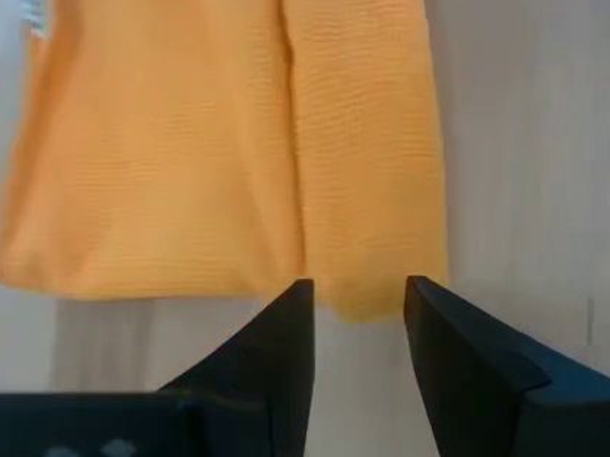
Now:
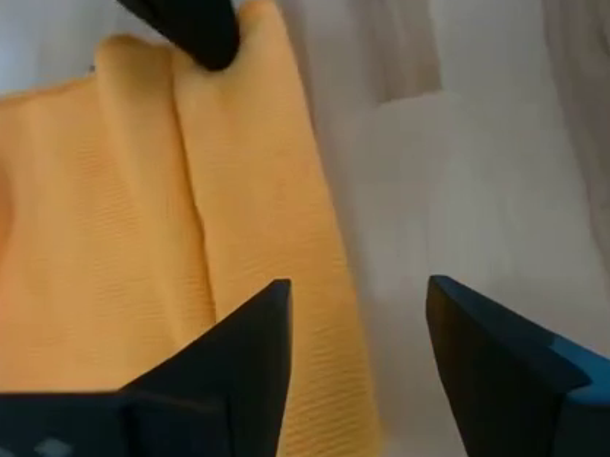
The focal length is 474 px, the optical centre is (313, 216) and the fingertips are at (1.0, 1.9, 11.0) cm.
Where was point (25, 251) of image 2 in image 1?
[89, 75]
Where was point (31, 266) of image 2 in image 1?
[94, 92]
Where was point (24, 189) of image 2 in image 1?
[92, 7]
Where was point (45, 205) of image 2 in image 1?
[114, 27]
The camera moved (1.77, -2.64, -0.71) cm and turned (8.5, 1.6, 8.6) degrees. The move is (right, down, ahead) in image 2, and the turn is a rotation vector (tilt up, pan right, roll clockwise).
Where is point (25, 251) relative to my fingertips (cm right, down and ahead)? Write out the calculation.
Match in image 1: (89, 75)
Lens distortion: small
Without the rotation = (89, 75) rotated by (-8.5, -1.6, -8.6) degrees = (66, 182)
Disparity in y = 182 − 251 = -69 px
Pixels from centre = 182 − 216 = -34 px
Depth = (focal length × move down − pixels from centre × move ahead) / disparity = (474 × (-2.64) − (-34) × (-0.71)) / (-69) = (-1251.36 − 24.14) / (-69) = -1275.5 / (-69) = 18.5 cm
Right of the camera = (x − centre x) × depth / focal length = (25 − 313) × 18.5 / 474 = -11.2 cm
Down from the camera = (y − centre y) × depth / focal length = (251 − 216) × 18.5 / 474 = 1.4 cm
From the fingertips = (right, down, depth) − fingertips = (-11.2, 1.4, 18.5) − (1.0, 1.9, 11.0) = (-12.2, -0.5, 7.5) cm
Is that point where the fingertips would close? no
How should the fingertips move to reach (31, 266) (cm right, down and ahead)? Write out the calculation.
Match in image 1: (94, 92)
Lens distortion: small
Without the rotation = (94, 92) rotated by (-8.5, -1.6, -8.6) degrees = (72, 198)
Disparity in y = 198 − 266 = -68 px
Pixels from centre = 198 − 216 = -18 px
Depth = (focal length × move down − pixels from centre × move ahead) / disparity = (474 × (-2.64) − (-18) × (-0.71)) / (-68) = (-1251.36 − 12.78) / (-68) = -1264.14 / (-68) = 18.6 cm
Right of the camera = (x − centre x) × depth / focal length = (31 − 313) × 18.6 / 474 = -11.1 cm
Down from the camera = (y − centre y) × depth / focal length = (266 − 216) × 18.6 / 474 = 2.0 cm
From the fingertips = (right, down, depth) − fingertips = (-11.1, 2.0, 18.6) − (1.0, 1.9, 11.0) = (-12.1, 0.1, 7.6) cm
Is that point where the fingertips would close? no
